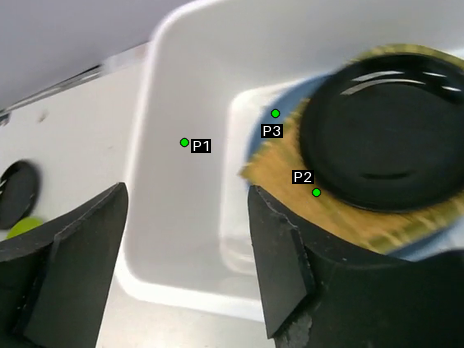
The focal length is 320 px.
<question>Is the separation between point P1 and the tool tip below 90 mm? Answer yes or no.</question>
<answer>No</answer>
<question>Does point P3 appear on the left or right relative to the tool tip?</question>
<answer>Right</answer>
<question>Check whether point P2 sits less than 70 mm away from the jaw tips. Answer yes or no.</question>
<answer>No</answer>
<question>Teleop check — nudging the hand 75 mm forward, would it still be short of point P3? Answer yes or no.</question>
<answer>Yes</answer>
